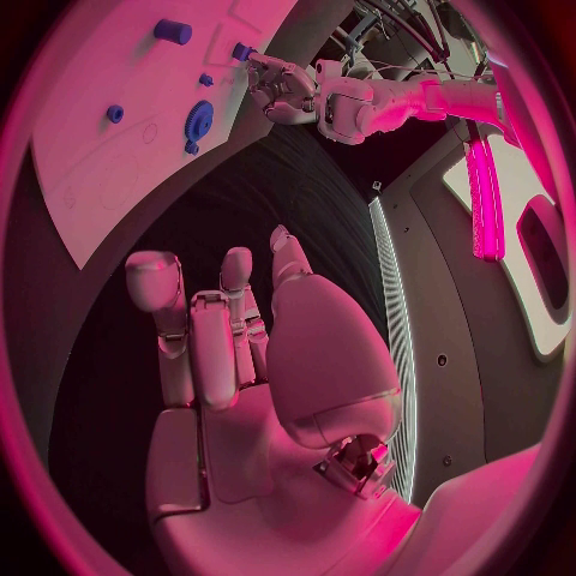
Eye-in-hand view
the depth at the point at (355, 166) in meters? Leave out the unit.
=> 2.33
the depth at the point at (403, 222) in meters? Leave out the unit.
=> 1.77
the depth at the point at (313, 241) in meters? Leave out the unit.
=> 1.23
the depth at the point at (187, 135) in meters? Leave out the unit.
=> 0.20
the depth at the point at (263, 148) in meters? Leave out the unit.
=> 1.29
